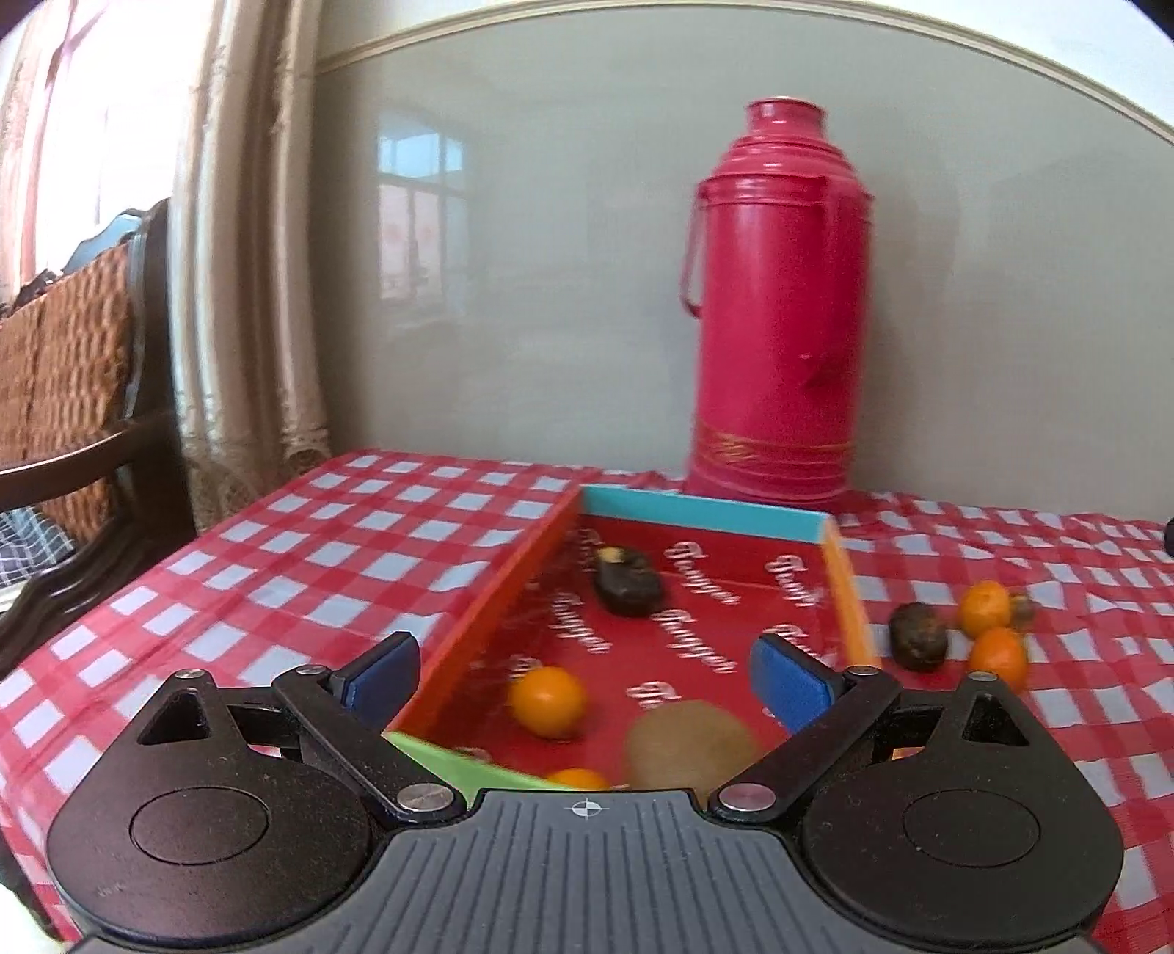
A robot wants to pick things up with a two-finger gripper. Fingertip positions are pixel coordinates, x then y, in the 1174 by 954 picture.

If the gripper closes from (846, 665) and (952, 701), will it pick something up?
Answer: No

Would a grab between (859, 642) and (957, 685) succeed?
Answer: No

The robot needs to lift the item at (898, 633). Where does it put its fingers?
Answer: [[867, 627], [962, 663]]

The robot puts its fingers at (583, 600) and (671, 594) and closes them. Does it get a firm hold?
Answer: Yes

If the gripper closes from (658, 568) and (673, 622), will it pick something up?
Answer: No

